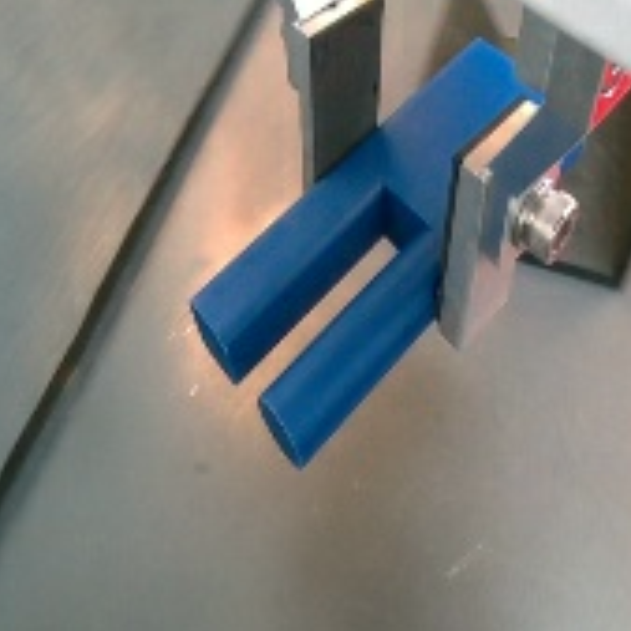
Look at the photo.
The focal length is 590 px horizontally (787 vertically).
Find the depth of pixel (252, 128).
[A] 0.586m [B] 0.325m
[B] 0.325m
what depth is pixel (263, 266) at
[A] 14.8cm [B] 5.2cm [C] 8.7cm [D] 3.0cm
[A] 14.8cm
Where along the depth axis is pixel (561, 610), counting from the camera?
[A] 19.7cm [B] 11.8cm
[A] 19.7cm
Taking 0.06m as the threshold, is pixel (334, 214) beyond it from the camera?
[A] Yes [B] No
[A] Yes
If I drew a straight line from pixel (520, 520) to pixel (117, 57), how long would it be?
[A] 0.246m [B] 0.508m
[A] 0.246m
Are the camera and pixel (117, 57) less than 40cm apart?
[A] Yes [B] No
[A] Yes
